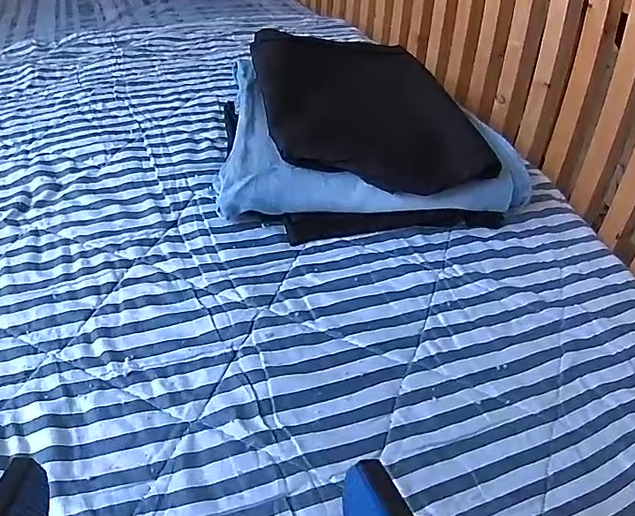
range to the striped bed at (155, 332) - 328 millimetres.
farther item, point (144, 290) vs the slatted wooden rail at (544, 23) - The slatted wooden rail at (544, 23).
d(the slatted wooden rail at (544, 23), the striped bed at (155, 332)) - 530 millimetres.
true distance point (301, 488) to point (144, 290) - 173 millimetres.
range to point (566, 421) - 316 millimetres.
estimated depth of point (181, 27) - 822 millimetres.
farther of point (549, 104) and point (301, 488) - Point (549, 104).
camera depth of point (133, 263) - 376 millimetres.
